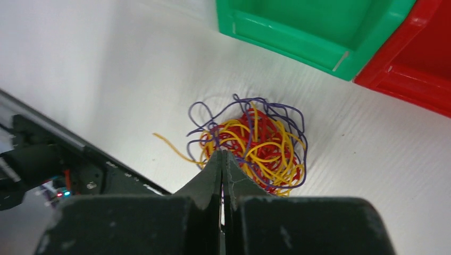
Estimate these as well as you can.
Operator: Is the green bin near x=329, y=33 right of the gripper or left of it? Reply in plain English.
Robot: Right, I think.
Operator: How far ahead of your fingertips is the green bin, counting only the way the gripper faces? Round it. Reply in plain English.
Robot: Around 0.11 m to go.
